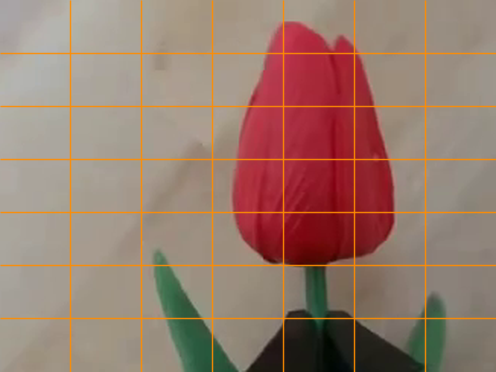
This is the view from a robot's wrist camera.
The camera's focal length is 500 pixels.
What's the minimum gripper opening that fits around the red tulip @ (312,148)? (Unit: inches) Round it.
~1 inch
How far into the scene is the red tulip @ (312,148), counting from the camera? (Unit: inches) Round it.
~4 inches
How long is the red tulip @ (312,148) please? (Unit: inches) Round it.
~2 inches
